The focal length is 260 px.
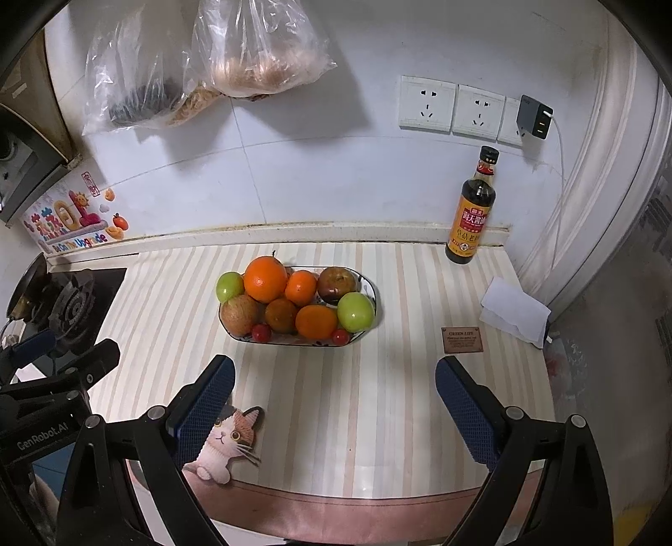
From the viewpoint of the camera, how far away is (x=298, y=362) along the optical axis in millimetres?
398

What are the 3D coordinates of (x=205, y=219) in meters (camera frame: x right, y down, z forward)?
(-0.295, -0.150, 0.531)

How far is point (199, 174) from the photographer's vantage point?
43.2cm

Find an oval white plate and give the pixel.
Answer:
[375, 310]

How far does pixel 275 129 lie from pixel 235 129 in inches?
2.77

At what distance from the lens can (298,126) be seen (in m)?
0.360

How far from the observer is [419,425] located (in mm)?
325

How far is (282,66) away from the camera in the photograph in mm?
209

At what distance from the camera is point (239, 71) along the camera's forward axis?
7.86 inches

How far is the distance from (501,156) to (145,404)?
2.606 ft

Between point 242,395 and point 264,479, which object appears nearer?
point 264,479

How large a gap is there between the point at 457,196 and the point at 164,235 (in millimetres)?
698

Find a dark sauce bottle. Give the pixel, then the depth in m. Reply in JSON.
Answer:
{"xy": [471, 210], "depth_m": 0.394}

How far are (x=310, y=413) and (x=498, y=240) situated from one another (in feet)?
1.748

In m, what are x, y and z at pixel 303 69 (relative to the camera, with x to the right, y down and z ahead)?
(-0.035, -0.244, 0.218)

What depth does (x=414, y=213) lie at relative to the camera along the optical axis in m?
0.496

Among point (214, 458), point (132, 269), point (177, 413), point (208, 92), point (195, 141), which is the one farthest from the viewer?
point (132, 269)

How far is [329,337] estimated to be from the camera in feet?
1.252

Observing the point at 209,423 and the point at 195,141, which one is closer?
the point at 209,423
